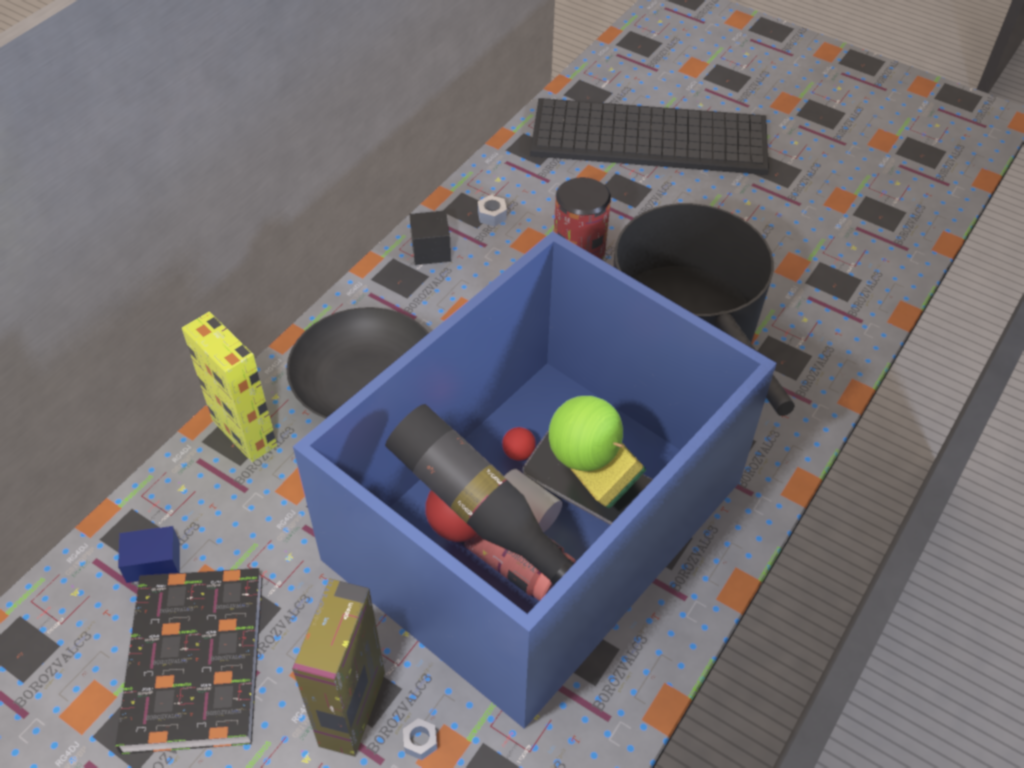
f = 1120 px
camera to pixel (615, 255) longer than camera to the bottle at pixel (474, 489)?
Yes

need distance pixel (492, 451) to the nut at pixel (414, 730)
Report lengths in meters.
Roughly 0.36 m

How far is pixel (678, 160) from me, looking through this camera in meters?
Roughly 1.67 m

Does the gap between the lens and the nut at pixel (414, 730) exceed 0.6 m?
Yes

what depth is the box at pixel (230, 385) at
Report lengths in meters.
Roughly 1.23 m

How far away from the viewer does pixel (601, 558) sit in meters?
Roughly 1.03 m

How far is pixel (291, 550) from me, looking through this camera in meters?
Roughly 1.27 m

